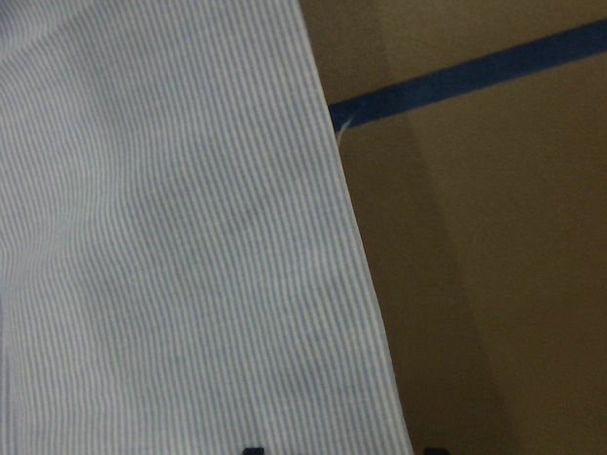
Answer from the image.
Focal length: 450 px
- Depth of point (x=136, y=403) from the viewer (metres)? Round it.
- 0.18 metres.
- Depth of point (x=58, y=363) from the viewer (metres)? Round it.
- 0.19 metres.
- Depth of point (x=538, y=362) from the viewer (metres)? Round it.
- 0.15 metres.
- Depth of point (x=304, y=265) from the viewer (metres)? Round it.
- 0.17 metres.
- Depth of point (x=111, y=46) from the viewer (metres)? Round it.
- 0.18 metres.
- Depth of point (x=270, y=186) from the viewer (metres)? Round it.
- 0.17 metres.
